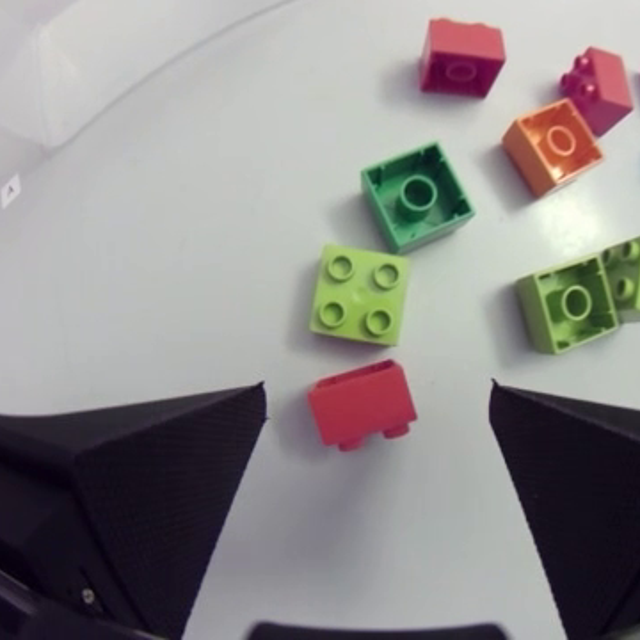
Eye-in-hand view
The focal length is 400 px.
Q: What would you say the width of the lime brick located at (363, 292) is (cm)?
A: 3.1
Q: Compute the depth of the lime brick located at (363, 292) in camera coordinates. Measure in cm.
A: 14.0
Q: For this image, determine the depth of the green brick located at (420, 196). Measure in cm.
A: 15.2
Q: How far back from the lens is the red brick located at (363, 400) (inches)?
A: 4.9
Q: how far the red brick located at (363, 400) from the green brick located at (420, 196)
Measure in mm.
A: 79
